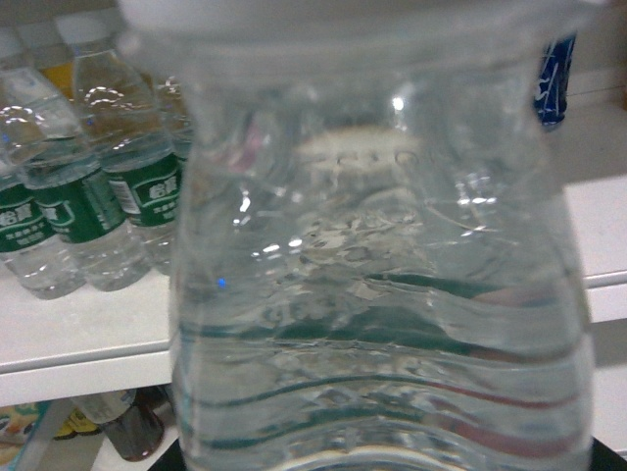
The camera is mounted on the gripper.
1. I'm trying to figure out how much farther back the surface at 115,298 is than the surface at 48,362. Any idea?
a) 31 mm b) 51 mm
b)
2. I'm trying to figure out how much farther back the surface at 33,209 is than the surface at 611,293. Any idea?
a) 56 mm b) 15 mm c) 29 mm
a)
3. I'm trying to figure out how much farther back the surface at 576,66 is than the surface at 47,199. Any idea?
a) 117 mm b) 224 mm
b)
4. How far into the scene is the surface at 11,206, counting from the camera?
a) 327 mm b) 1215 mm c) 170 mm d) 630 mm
a)
